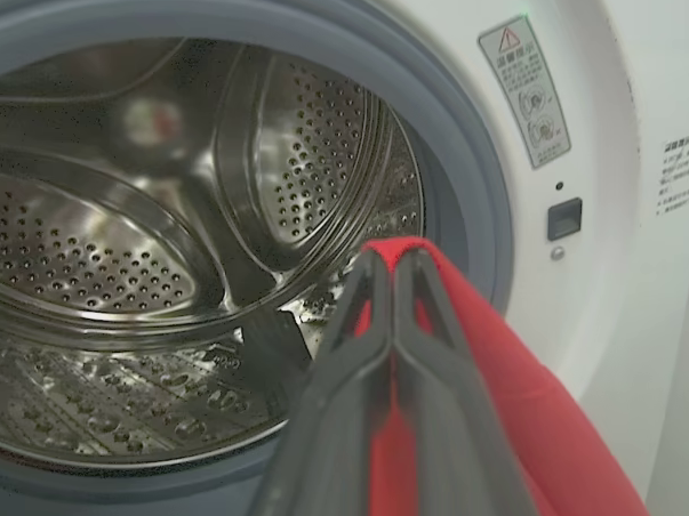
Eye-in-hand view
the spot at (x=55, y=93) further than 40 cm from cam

yes

